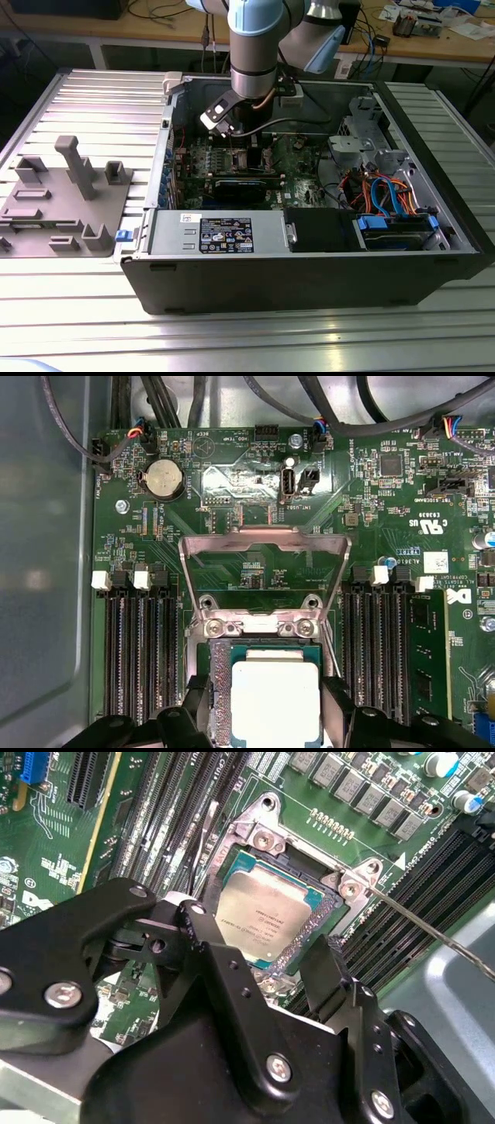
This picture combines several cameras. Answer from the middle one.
Is the small pale silvery-grey square cpu near (274, 705) nearer the camera than the green motherboard near (371, 499) is? -> Yes
Please determine how far apart the small pale silvery-grey square cpu near (274, 705) and the point at (83, 499) are. (Unit: millimetres) No need to be exact. -> 142 millimeters
What distance separates the green motherboard near (371, 499) from the point at (147, 679)? (Unit: millimetres) No need to be exact. -> 153 millimeters
How far back from the lens is the point at (64, 574)? (Unit: millimetres) No need to be exact. -> 145 millimeters
Does the point at (304, 547) sit beyond the 100 millimeters mark from the camera? -> Yes
If I'm looking through this camera, how far away is the point at (292, 432)? (Unit: millimetres) No need to be exact. -> 168 millimeters
Along the viewing direction, how far away is the point at (342, 612)? (Unit: millimetres) No need to be exact. -> 160 millimeters
Give an estimate of the distance between the point at (342, 612) and the point at (445, 564). (Unit: millimetres) No need to be exact. -> 61 millimeters
